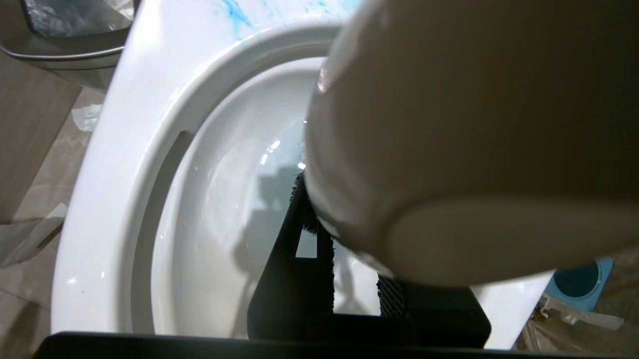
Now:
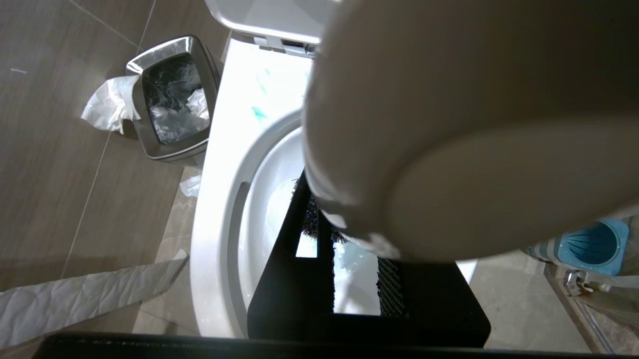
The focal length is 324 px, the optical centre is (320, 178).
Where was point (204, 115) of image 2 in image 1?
[126, 13]
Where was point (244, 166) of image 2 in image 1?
[188, 107]
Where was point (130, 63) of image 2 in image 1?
out of view
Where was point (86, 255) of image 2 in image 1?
out of view
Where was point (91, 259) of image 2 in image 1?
out of view
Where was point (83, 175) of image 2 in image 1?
out of view
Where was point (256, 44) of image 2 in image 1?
out of view
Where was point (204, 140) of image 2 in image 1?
[117, 48]
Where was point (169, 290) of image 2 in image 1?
[34, 259]
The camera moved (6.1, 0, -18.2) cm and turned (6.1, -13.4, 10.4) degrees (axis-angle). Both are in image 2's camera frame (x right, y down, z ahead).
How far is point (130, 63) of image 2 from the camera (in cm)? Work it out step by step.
Match in image 1: out of view, so can't triangulate
Depth by eye ≈ 62.1 cm
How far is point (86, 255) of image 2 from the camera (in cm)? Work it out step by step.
Match in image 1: out of view, so can't triangulate
Depth by eye ≈ 70.2 cm
